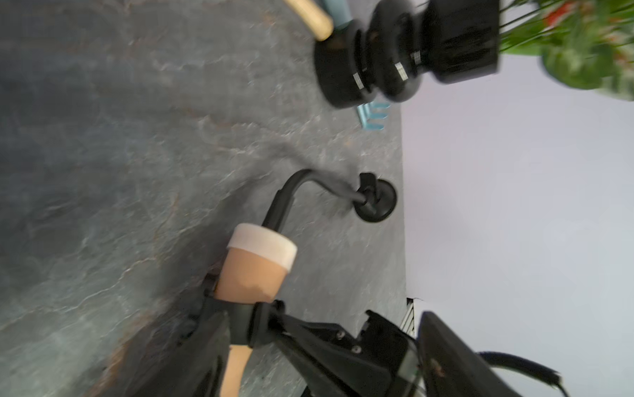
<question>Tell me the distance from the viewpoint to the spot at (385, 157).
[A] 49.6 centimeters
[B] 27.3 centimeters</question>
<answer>A</answer>
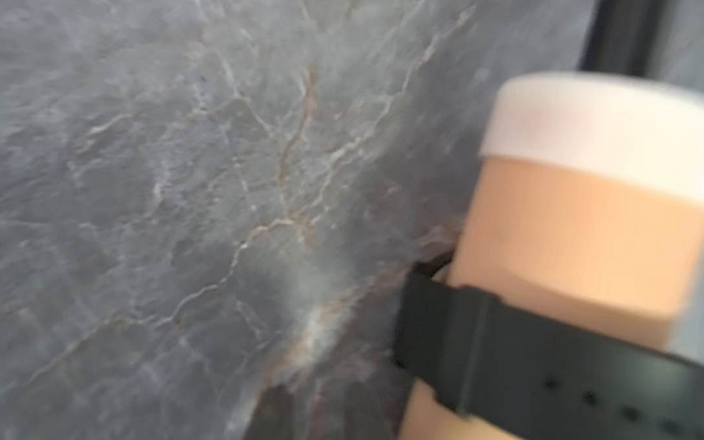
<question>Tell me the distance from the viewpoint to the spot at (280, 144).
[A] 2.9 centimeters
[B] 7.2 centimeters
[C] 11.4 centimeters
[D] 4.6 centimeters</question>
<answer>C</answer>
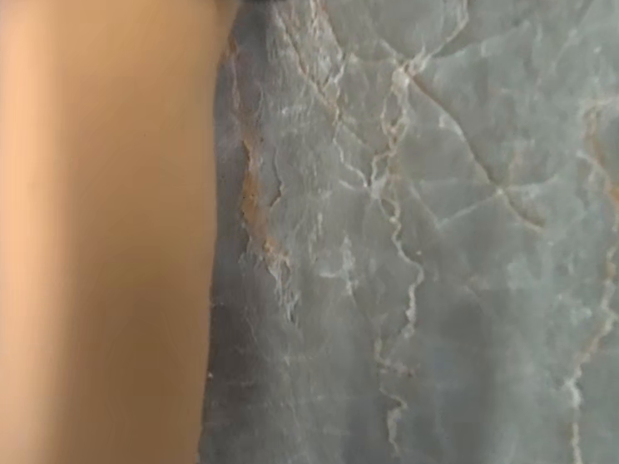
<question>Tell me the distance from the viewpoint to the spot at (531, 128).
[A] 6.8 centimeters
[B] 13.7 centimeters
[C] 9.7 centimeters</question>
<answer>B</answer>
